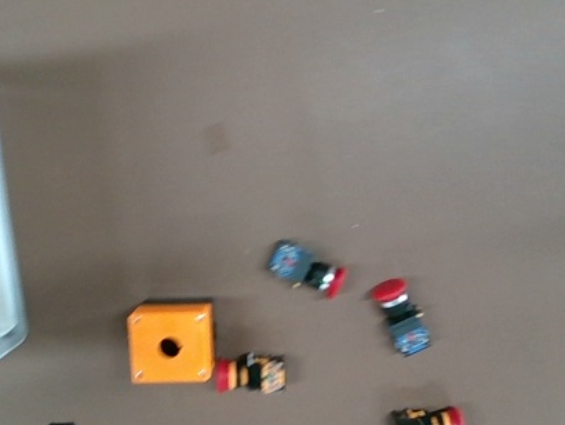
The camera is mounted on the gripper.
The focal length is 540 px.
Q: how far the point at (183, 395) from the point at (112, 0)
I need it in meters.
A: 0.43 meters.
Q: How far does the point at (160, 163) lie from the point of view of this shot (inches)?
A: 22 inches.
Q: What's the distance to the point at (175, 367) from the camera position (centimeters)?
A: 53 centimeters.
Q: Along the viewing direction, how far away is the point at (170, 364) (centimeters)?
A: 53 centimeters.
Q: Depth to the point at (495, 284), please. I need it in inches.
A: 23 inches.
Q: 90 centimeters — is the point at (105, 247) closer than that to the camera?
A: Yes.
